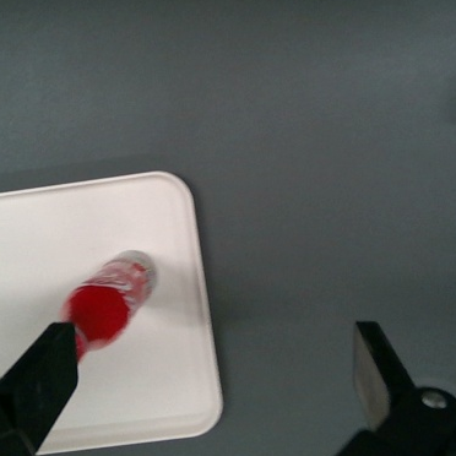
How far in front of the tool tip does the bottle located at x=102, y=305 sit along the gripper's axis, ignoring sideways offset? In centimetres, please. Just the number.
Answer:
18.3
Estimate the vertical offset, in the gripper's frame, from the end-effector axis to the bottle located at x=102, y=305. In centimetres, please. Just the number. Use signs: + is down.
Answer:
7.2
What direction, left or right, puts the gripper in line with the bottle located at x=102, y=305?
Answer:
left
